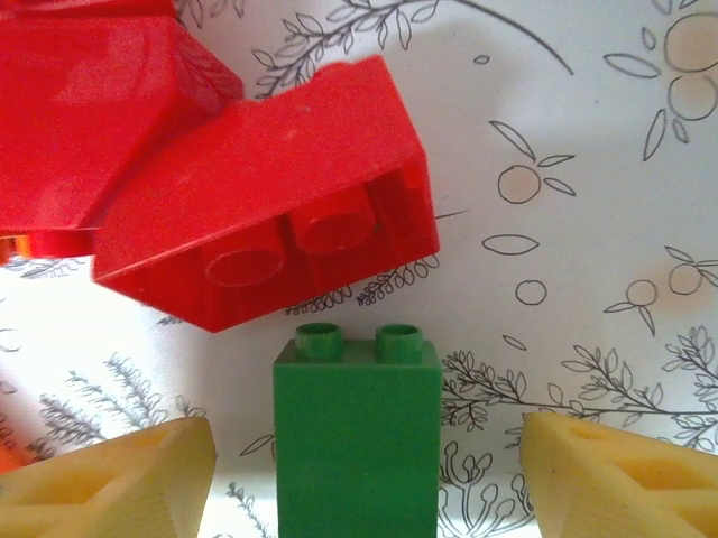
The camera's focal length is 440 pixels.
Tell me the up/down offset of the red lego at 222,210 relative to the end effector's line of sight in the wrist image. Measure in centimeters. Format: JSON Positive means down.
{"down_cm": -5.4}
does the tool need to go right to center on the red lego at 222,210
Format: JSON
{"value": false}
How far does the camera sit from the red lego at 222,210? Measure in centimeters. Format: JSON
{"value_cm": 5.9}
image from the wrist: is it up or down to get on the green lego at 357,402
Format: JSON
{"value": "up"}
